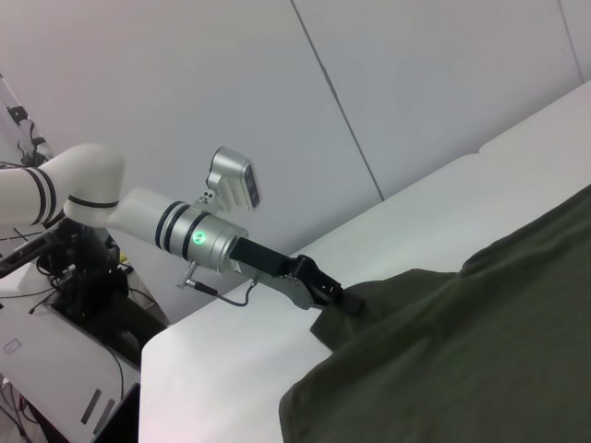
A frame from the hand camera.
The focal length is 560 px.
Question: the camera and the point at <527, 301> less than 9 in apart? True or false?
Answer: false

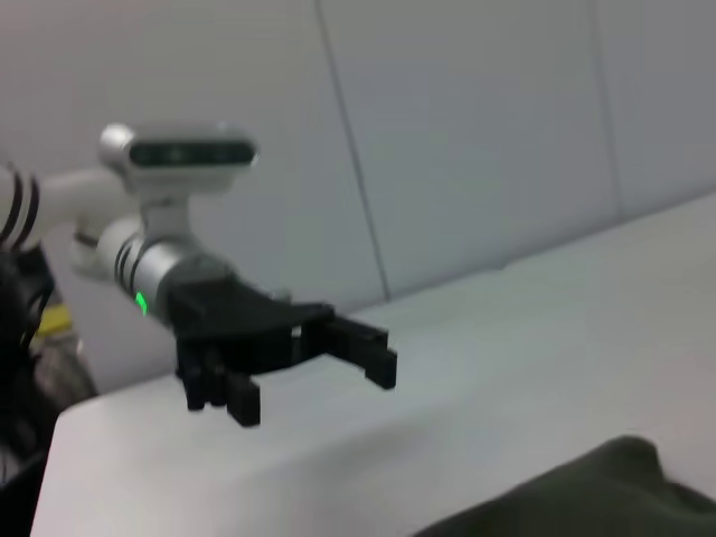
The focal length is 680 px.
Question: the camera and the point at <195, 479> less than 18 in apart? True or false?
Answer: false

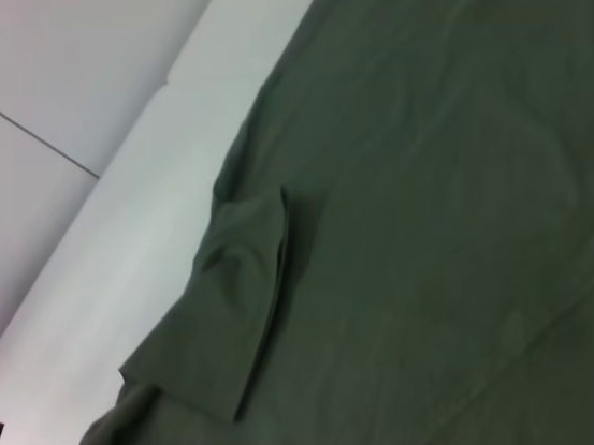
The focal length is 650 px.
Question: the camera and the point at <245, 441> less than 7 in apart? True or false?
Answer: false

